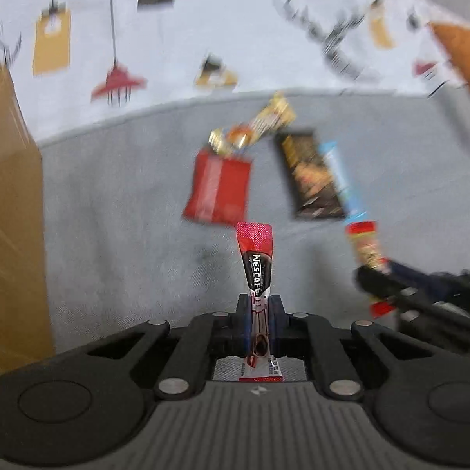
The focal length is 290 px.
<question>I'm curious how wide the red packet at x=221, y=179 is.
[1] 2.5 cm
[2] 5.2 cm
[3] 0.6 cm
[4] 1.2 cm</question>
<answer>2</answer>
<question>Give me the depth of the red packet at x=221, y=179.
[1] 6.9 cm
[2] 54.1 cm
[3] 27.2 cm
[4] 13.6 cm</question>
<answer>3</answer>
